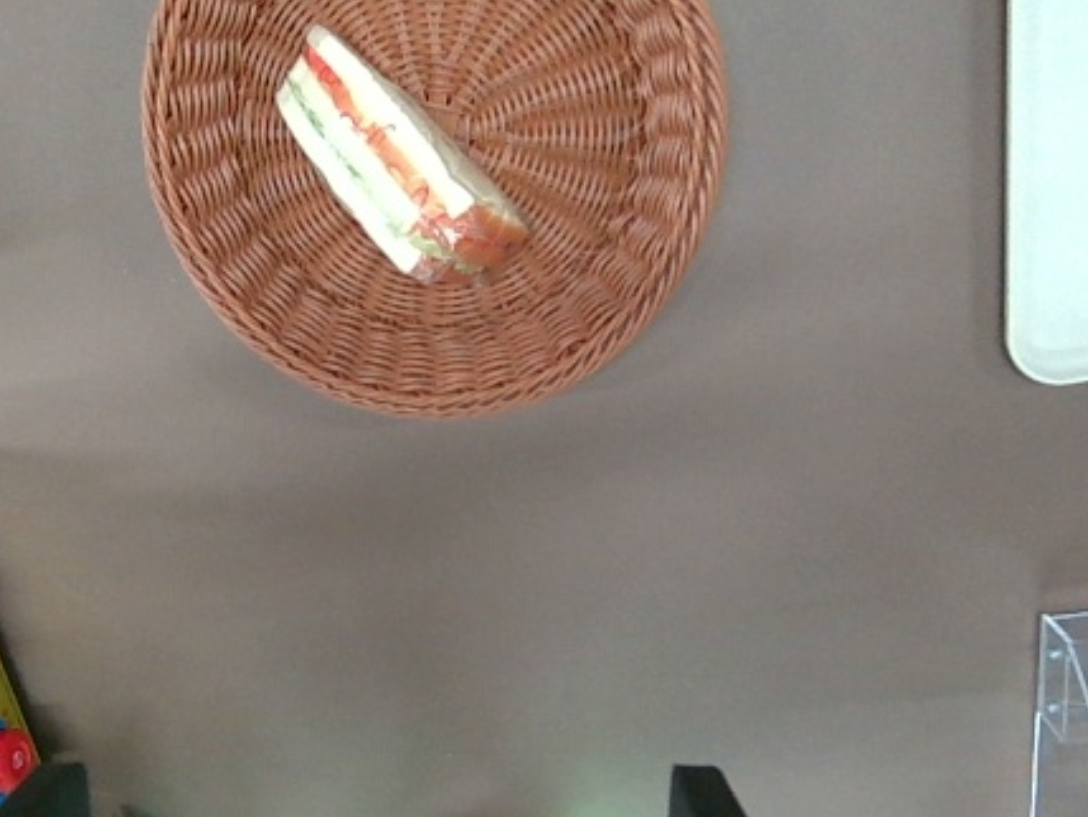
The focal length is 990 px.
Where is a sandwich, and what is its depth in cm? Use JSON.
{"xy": [429, 209], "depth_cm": 43.7}
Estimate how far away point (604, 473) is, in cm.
61.0
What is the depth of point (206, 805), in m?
0.74
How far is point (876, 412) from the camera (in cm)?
58.3
